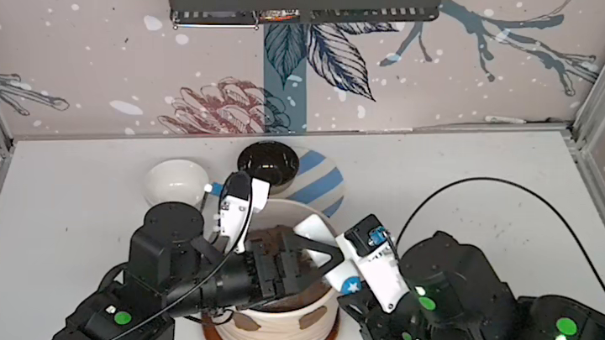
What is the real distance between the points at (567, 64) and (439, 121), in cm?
26.4
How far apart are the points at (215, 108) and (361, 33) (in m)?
0.324
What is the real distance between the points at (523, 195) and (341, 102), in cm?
67.8
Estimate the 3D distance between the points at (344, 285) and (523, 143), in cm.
73.4
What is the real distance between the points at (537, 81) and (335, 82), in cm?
40.8
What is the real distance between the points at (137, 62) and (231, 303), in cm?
67.1
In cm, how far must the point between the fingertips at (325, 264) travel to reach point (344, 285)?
3.1
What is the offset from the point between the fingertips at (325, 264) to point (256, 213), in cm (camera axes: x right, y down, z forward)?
-7.8, -5.8, -0.2
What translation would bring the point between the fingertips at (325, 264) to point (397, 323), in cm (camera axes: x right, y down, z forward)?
6.1, 4.6, -9.1
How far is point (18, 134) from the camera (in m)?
1.262
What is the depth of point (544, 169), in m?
1.186
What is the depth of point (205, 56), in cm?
116.6
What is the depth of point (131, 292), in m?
0.594
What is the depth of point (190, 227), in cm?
57.3
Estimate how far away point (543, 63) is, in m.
1.196
